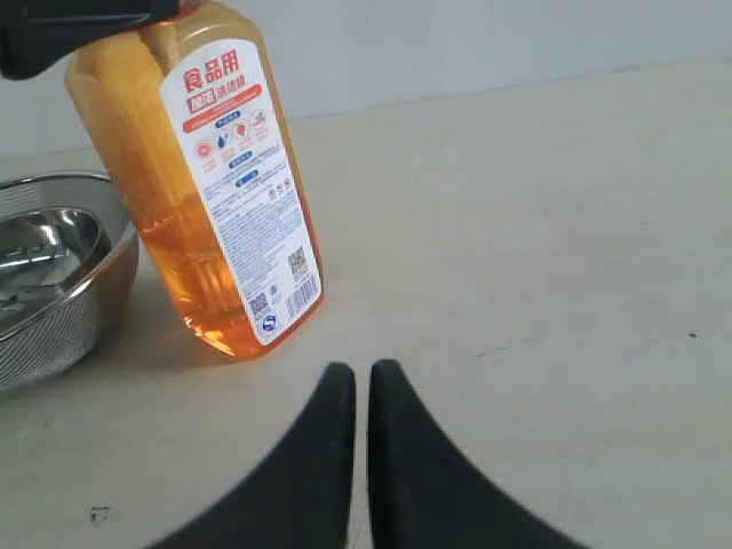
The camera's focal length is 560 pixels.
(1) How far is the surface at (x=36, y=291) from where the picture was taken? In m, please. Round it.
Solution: I'd say 0.41 m.
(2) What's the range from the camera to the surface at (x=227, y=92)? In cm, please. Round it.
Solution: Close to 28 cm.
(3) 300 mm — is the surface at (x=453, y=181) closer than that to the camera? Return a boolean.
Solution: false
